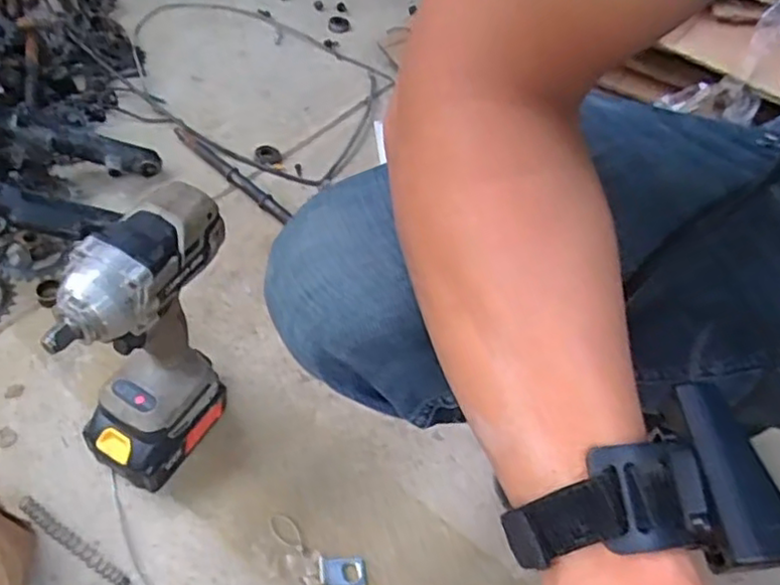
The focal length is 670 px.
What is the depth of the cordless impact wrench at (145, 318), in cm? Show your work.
Opposite edges: (151, 194), (155, 492)
Physical size across the line of sight ~ 23.2 cm
Size in the image = sqrt((155 - 151)**2 + (492 - 194)**2) = 298 px
Depth = focal length * physical size / size in the image = 670 * 23.2 / 298 = 52.2 cm
